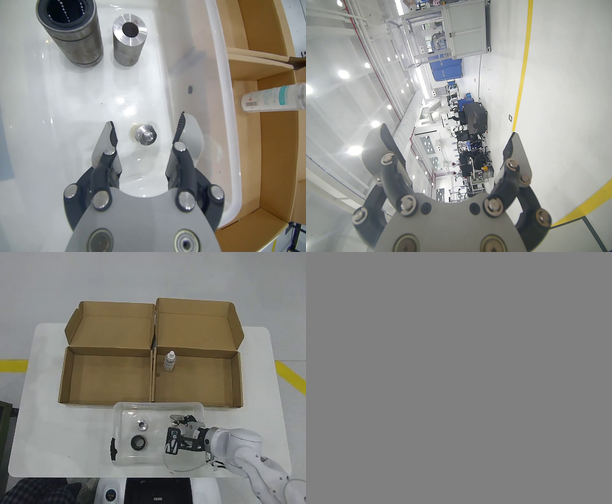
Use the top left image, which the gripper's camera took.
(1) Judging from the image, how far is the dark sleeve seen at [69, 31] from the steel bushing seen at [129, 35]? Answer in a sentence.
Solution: They're about 66 mm apart.
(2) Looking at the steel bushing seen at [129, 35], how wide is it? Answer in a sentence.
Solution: It measures about 36 mm.
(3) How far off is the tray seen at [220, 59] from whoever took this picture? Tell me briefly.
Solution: About 96 mm.
